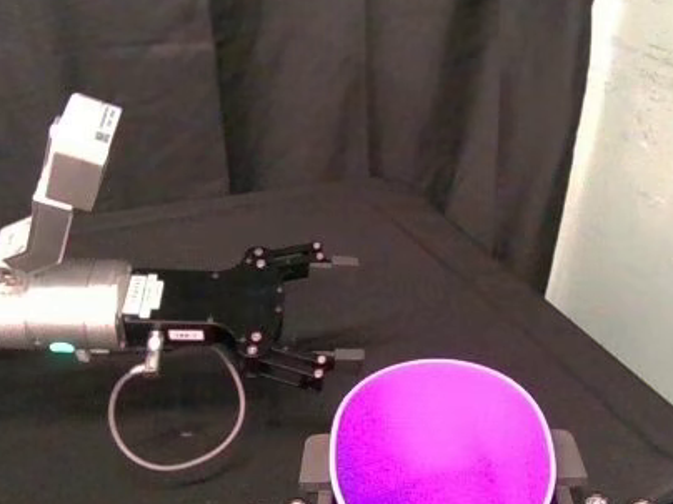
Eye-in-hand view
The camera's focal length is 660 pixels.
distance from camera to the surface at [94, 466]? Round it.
46cm
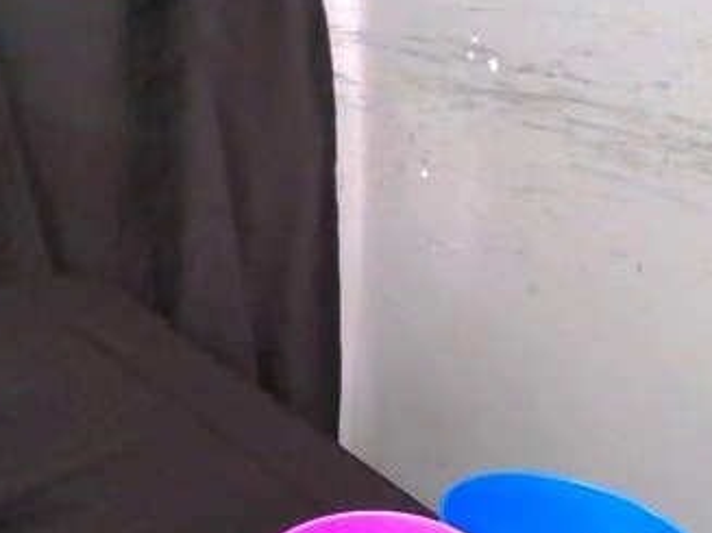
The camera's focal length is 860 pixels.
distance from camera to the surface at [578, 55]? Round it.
69cm
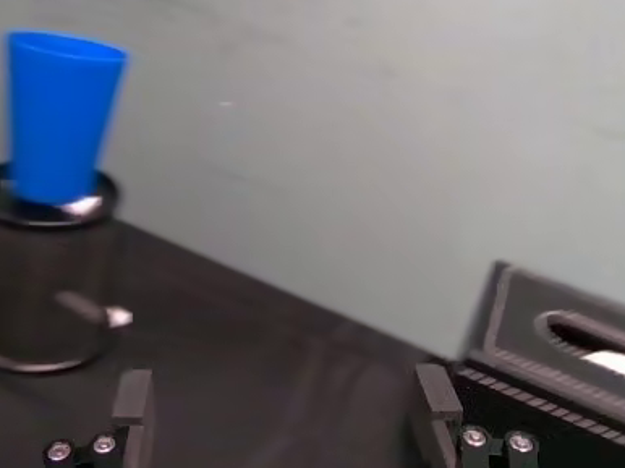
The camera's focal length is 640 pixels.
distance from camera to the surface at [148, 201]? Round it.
89cm
